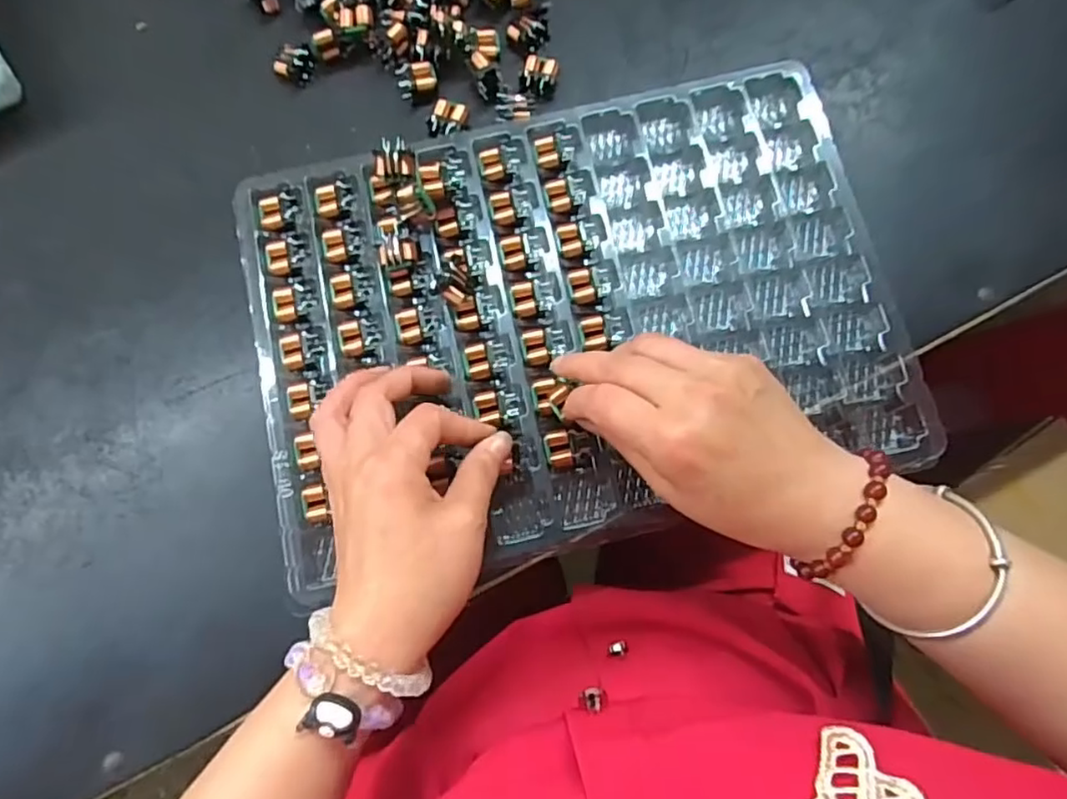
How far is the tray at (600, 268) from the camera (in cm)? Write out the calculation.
Edges: (261, 401), (882, 276)
True span ≈ 34.6 cm
Span in the image = √((882 − 261)² + (401 − 276)²) = 633 px
Focal length ≈ 620 px
Depth = focal length × true span ÷ span in the image = 620 × 34.6 ÷ 633 = 33.9 cm
